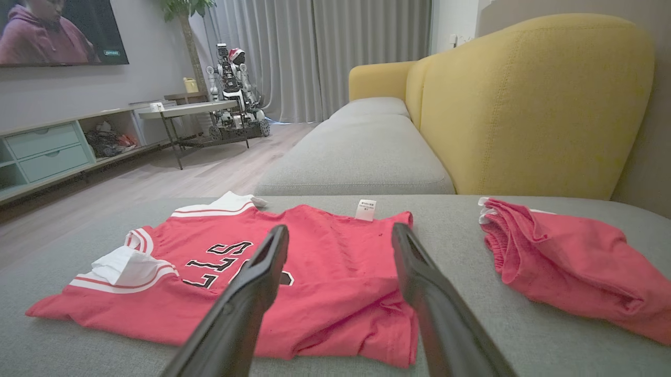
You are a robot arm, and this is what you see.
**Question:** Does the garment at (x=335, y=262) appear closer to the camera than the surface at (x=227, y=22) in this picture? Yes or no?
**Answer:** Yes.

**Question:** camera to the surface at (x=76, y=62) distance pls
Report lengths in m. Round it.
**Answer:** 2.10 m.

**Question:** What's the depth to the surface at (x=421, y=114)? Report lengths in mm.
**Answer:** 1474 mm.

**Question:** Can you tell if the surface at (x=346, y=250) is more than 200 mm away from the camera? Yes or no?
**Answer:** Yes.

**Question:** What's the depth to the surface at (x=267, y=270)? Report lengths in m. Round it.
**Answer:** 0.09 m.

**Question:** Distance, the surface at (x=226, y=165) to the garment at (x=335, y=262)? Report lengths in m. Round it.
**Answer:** 2.04 m.

